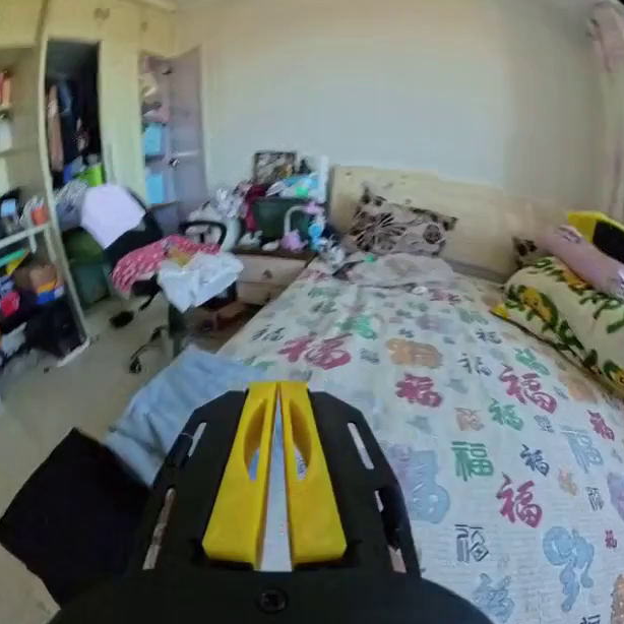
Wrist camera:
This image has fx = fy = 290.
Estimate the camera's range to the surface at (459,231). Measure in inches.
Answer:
Depth: 76.6 inches.
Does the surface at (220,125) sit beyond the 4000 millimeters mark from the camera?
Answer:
no
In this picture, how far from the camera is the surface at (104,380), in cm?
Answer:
156.8 centimeters.
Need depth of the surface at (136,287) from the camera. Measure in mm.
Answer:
About 1203 millimeters from the camera.
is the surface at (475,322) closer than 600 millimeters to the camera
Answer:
no
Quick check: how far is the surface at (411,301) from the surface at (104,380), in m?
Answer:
My estimate is 1.946 meters.
